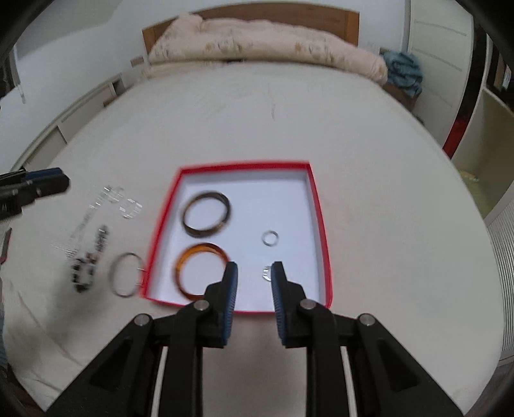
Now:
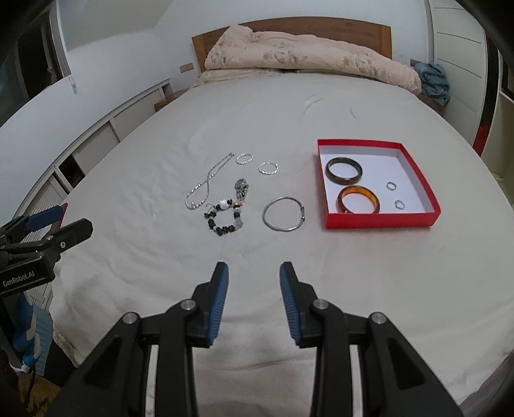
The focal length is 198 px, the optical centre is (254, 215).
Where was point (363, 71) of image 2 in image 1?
[317, 58]
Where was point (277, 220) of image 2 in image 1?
[118, 282]
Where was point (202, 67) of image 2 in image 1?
[149, 61]
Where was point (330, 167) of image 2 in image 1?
[188, 208]
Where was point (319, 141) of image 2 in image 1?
[181, 170]
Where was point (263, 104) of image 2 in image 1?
[176, 107]
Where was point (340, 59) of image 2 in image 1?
[291, 46]
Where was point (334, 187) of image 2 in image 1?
[181, 243]
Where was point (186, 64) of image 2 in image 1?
[137, 58]
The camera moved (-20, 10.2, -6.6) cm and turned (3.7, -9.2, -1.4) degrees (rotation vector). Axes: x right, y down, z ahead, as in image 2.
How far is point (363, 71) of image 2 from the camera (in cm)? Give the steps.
In image 1: (317, 58)
Lens distortion: too large to triangulate
Depth by eye ≈ 90.3 cm
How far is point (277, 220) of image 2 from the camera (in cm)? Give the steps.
In image 1: (118, 282)
Lens distortion: too large to triangulate
Depth by eye ≈ 31.2 cm
